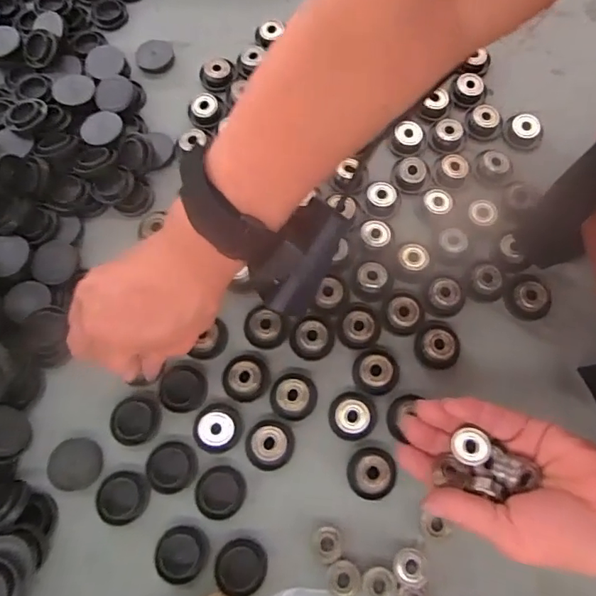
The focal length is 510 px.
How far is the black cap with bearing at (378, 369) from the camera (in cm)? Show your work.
Edge pixels: (351, 372), (399, 372)
True size ≈ 3.3 cm
Size in pixels = 399 - 351 = 48 px
Depth = focal length · true size / size in pixels = 510 · 3.3 / 48 = 35.1 cm
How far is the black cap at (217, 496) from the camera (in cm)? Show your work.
Edge pixels: (219, 466), (219, 520)
True size ≈ 3.5 cm
Size in pixels = 520 - 466 = 54 px
Depth = focal length · true size / size in pixels = 510 · 3.5 / 54 = 33.1 cm
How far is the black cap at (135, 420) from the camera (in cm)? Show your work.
Edge pixels: (110, 420), (160, 420)
True size ≈ 3.4 cm
Size in pixels = 160 - 110 = 50 px
Depth = focal length · true size / size in pixels = 510 · 3.4 / 50 = 34.7 cm
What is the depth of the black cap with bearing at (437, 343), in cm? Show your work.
Edge pixels: (437, 322), (437, 369)
True size ≈ 3.4 cm
Size in pixels = 369 - 322 = 47 px
Depth = focal length · true size / size in pixels = 510 · 3.4 / 47 = 36.9 cm
